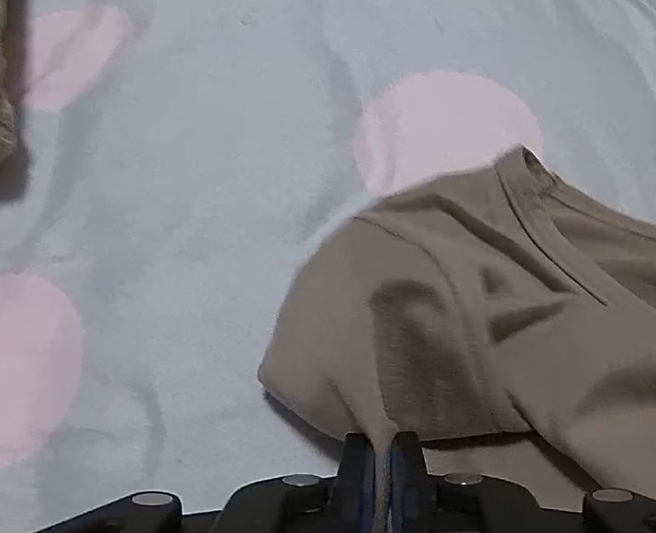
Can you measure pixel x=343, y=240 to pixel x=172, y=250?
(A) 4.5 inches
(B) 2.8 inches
B
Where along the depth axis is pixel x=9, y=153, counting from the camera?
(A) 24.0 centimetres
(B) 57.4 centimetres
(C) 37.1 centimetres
A
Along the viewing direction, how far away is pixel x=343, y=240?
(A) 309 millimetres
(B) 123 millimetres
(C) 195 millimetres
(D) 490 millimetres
C
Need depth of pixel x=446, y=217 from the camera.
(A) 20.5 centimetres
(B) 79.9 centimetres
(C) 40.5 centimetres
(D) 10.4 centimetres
A
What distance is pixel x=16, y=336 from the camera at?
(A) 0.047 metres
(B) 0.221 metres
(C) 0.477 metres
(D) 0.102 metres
B
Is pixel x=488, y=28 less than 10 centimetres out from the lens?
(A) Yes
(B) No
B
